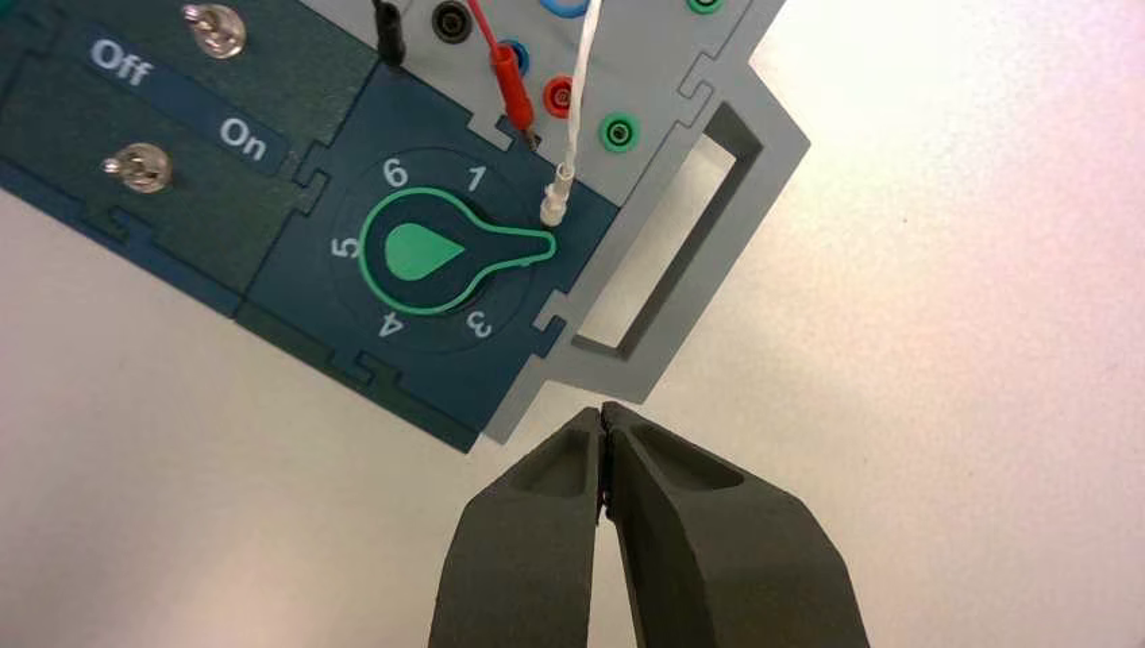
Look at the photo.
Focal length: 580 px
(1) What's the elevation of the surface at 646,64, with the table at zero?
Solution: Relative to the table, the height of the surface at 646,64 is 0.086 m.
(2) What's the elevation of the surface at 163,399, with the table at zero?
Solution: The surface at 163,399 is 0.000 m above the table.
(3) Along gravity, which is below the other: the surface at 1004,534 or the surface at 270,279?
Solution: The one that's lower is the surface at 1004,534.
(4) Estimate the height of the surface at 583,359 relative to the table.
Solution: Measured up from the table, the surface at 583,359 is at 0.086 m.
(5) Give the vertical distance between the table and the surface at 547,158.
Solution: The surface at 547,158 is 0.086 m above the table.
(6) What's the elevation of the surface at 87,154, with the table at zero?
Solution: Measured up from the table, the surface at 87,154 is at 0.087 m.
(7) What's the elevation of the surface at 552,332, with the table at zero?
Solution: Measured up from the table, the surface at 552,332 is at 0.087 m.
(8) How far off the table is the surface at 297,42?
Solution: Relative to the table, the height of the surface at 297,42 is 0.086 m.
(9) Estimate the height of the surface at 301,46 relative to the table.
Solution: Relative to the table, the height of the surface at 301,46 is 0.086 m.
